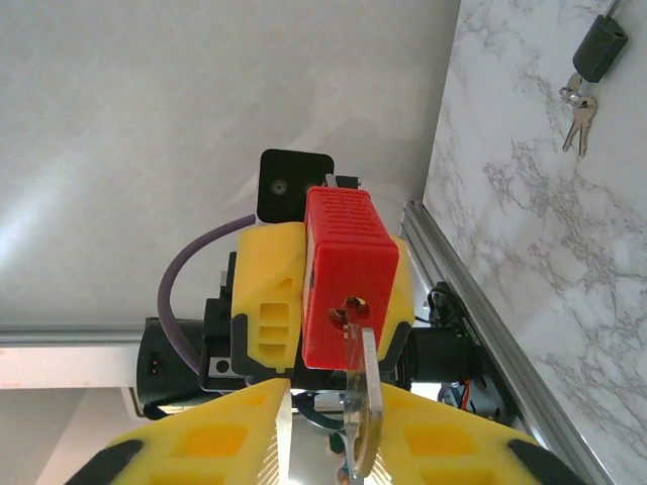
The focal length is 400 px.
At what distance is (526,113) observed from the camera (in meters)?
0.343

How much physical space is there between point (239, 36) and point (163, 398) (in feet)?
1.587

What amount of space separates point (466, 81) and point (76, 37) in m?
0.506

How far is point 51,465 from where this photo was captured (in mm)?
2810

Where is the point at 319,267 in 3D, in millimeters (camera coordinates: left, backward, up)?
(1, -96, -5)

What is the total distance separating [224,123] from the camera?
1.966 feet

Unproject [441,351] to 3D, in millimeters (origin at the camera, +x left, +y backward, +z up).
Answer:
(-126, -424, -113)

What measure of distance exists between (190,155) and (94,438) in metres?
3.263

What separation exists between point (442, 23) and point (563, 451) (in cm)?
53.1

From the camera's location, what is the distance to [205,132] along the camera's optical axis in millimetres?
604

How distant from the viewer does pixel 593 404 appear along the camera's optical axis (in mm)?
262

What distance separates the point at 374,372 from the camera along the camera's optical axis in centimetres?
7.7

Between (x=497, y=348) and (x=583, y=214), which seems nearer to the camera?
(x=583, y=214)

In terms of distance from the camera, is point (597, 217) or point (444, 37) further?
point (444, 37)

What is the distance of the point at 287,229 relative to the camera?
0.134 meters

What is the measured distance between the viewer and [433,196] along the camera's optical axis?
0.566m

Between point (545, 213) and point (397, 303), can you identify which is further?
point (545, 213)

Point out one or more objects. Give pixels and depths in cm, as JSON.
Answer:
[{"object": "black fob", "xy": [597, 46], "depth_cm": 24.8}, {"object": "keyhole", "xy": [348, 304], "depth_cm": 10.3}, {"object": "key", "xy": [362, 413], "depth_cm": 7.5}]
